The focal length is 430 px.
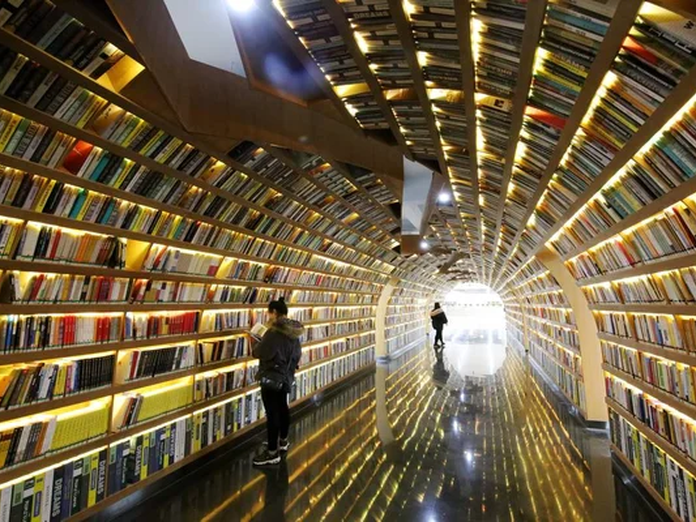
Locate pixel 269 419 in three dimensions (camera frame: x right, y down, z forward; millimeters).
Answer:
(-771, 1570, 4294)

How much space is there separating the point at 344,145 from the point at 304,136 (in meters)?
0.38

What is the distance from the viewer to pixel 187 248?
12.9 feet

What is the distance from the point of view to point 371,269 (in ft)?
30.9

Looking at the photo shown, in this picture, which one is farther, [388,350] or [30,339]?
[388,350]

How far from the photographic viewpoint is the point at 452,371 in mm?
10243

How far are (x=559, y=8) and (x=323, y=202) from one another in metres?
3.67

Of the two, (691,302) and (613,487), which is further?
(613,487)

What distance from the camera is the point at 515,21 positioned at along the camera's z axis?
1840 mm

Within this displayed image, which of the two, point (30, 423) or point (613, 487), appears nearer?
point (30, 423)

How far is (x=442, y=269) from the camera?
12.9 m

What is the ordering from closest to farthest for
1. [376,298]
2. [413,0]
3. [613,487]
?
[413,0] < [613,487] < [376,298]

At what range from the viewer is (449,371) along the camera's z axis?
10.3 metres

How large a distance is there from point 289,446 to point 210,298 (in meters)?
1.85

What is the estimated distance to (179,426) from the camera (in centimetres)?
384

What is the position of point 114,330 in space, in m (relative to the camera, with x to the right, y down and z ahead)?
(-1.73, 0.52, 3.25)

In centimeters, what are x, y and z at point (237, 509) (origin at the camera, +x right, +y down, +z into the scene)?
(-84, 188, 329)

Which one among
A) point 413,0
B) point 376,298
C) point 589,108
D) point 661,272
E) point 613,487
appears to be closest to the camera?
point 413,0

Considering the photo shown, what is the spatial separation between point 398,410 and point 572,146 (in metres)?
4.81

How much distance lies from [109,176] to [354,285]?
6.52 m

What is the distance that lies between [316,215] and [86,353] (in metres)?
3.09

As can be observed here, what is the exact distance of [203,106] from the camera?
2856 mm

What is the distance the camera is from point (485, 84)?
97.5 inches
